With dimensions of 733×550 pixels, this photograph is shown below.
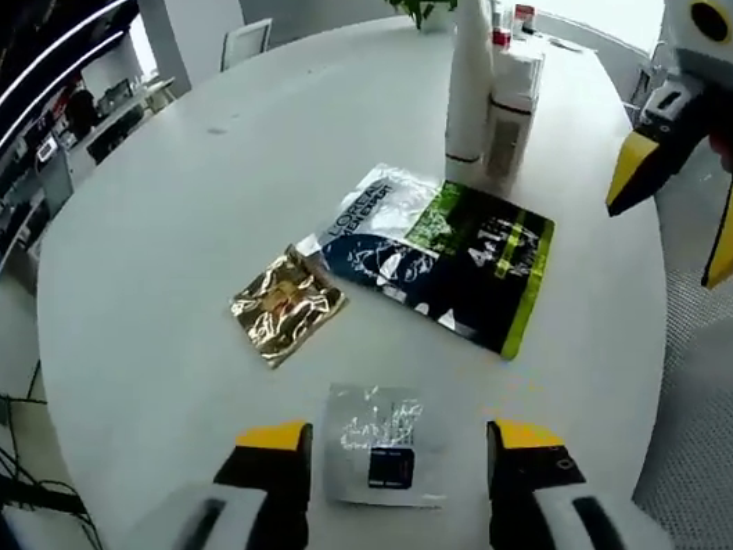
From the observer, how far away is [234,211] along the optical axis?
24.8cm

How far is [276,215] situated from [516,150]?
0.634 ft

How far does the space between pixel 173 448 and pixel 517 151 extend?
310mm

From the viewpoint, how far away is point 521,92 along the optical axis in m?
0.140

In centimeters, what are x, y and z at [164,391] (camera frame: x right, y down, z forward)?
(-14.6, 7.8, 15.8)

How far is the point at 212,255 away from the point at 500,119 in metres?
0.241

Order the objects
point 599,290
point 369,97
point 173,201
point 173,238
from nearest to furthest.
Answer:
point 599,290 → point 173,238 → point 173,201 → point 369,97

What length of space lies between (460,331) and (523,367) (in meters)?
0.042

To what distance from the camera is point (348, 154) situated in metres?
0.271

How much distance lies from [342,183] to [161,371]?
21.2 centimetres

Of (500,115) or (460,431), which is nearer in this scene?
(460,431)

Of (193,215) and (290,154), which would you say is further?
(290,154)

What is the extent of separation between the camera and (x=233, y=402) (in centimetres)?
15.1

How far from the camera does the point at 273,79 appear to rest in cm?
50.9

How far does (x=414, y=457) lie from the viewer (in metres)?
0.124

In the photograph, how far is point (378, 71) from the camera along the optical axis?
43.7 centimetres

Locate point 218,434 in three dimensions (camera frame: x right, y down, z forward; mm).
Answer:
(-92, 93, 140)

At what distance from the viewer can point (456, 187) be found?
0.724ft

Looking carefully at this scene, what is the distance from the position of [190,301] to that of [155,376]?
0.212 ft

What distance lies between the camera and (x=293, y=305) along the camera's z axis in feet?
0.596

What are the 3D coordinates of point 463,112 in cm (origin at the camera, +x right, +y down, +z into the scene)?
(6.2, -11.0, 16.6)

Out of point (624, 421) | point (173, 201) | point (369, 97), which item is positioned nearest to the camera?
point (624, 421)

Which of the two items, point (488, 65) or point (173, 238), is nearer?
point (488, 65)
